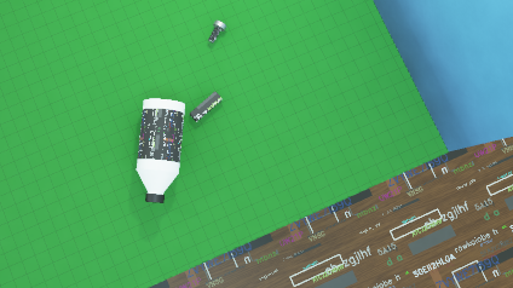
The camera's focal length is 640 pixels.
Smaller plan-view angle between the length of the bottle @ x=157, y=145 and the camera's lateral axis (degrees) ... 86 degrees
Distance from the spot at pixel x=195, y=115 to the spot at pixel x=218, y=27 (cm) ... 16 cm
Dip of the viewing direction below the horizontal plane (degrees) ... 80 degrees
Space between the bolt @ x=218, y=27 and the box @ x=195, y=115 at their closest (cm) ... 8 cm
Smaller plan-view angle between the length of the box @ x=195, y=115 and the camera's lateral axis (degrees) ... 42 degrees
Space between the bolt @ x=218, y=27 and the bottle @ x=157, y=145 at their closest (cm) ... 12 cm
